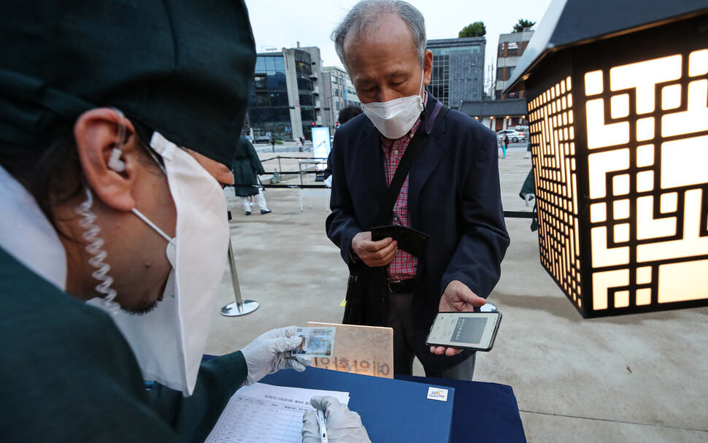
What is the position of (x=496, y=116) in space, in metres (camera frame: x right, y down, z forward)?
(13.08, -9.63, 31.69)

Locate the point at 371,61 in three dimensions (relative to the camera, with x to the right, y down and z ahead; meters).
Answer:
(0.06, -0.50, 1.08)

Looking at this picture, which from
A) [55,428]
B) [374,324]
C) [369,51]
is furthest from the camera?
[374,324]

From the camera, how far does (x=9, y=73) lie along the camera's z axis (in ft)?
1.12

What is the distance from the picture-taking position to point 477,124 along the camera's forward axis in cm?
121

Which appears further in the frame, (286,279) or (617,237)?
(286,279)

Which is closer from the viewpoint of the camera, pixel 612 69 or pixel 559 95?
pixel 612 69

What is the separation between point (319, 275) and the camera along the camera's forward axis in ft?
12.4

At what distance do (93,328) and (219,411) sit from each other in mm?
681

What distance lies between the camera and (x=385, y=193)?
1253 mm

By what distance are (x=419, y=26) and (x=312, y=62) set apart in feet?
188

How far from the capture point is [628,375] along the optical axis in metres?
2.05

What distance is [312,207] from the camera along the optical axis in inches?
278

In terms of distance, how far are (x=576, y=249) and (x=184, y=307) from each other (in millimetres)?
638

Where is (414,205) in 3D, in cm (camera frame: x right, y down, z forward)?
(21, -6, 120)

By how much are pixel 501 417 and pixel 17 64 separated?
3.76 ft

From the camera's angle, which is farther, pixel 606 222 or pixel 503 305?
pixel 503 305

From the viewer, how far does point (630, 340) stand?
237 centimetres

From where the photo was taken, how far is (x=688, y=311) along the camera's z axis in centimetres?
275

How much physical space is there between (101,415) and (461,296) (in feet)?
3.03

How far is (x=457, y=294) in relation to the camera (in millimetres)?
1067

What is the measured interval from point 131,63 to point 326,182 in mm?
5124

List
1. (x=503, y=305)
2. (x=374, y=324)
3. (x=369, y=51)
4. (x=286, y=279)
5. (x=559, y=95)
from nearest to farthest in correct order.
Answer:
(x=559, y=95)
(x=369, y=51)
(x=374, y=324)
(x=503, y=305)
(x=286, y=279)
